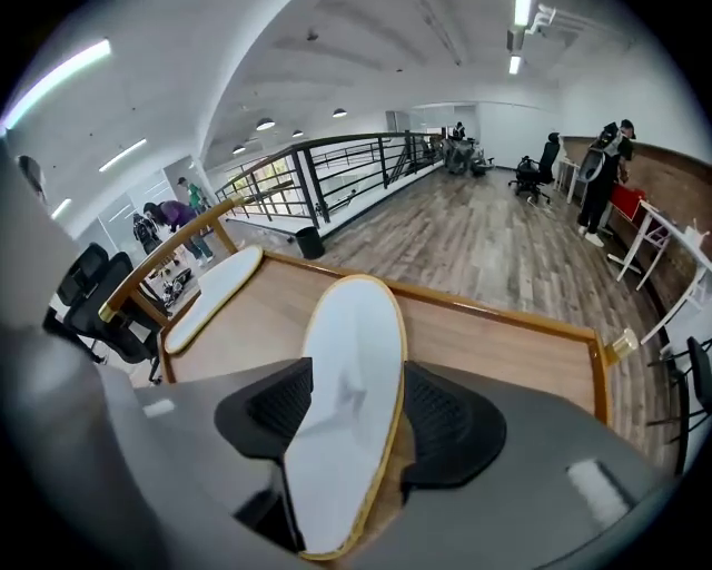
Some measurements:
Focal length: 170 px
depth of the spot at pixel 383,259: 1.36 metres.
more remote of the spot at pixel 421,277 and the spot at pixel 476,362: The spot at pixel 421,277.
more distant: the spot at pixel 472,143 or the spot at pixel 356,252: The spot at pixel 472,143.
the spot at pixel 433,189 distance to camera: 2.57 metres.
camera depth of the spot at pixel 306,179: 1.63 metres.
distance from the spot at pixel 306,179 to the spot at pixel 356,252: 1.00 metres.
